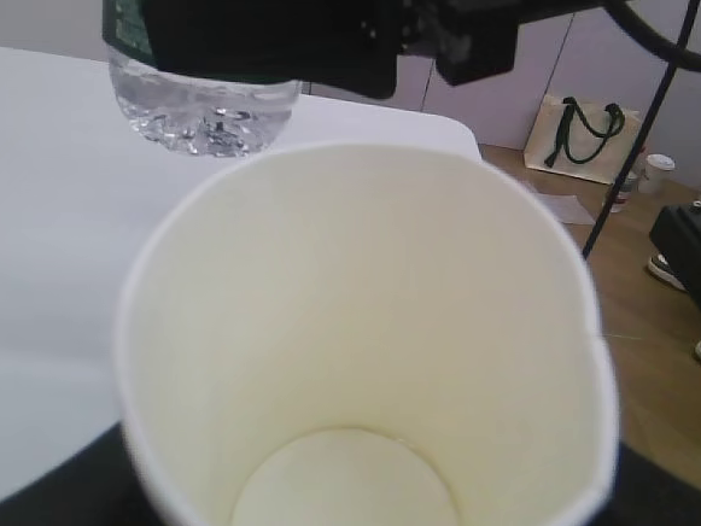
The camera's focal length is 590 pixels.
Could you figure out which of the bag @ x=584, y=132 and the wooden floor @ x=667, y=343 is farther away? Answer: bag
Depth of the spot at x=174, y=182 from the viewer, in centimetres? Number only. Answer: 38.0
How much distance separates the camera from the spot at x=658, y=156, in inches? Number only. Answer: 85.5
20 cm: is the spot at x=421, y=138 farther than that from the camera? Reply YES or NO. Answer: YES
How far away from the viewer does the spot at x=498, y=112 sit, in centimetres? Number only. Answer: 215.3
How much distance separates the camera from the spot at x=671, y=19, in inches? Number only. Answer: 72.2
